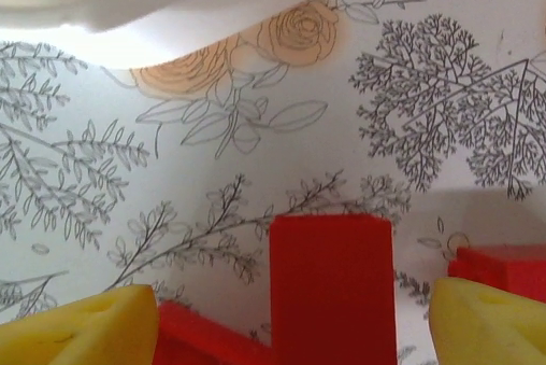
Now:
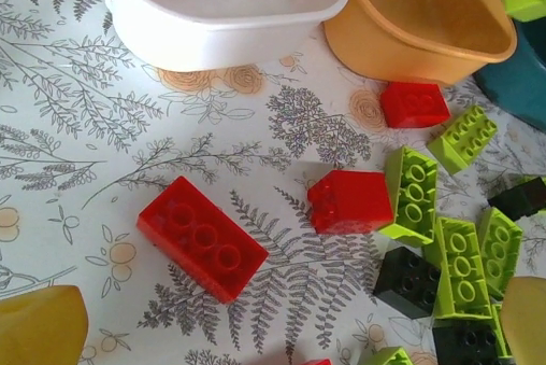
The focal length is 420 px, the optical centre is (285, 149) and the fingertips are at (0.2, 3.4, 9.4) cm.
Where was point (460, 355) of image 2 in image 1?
out of view
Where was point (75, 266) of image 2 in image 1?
out of view
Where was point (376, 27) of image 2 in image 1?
out of view
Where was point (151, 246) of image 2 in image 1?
out of view
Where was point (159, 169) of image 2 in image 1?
[156, 269]
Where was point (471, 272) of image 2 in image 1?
out of view
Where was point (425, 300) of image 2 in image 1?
out of view
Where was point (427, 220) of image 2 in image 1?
out of view
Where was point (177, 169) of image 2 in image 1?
[188, 263]
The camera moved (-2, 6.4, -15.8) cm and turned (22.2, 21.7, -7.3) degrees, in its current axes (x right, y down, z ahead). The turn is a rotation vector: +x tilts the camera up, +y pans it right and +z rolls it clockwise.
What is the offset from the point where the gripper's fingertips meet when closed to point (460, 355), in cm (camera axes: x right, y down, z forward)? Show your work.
Same point in image 1: out of view, so can't triangulate
Estimated depth: about 24.9 cm
Right of the camera: about 10.5 cm
Down from the camera: about 12.4 cm
From the fingertips = (right, down, depth) - fingertips = (10.5, 12.4, 24.9) - (0.2, 3.4, 9.4) = (10.3, 9.0, 15.5) cm
Between the fingers? no
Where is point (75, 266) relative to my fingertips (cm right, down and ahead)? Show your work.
Same point in image 1: out of view, so can't triangulate
Estimated depth: about 20.7 cm
Right of the camera = (x - centre x) * depth / focal length = (75 - 285) * 20.7 / 420 = -10.3 cm
Down from the camera = (y - centre y) * depth / focal length = (266 - 149) * 20.7 / 420 = 5.8 cm
From the fingertips = (right, down, depth) - fingertips = (-10.3, 5.8, 20.7) - (0.2, 3.4, 9.4) = (-10.5, 2.4, 11.3) cm
Between the fingers? no
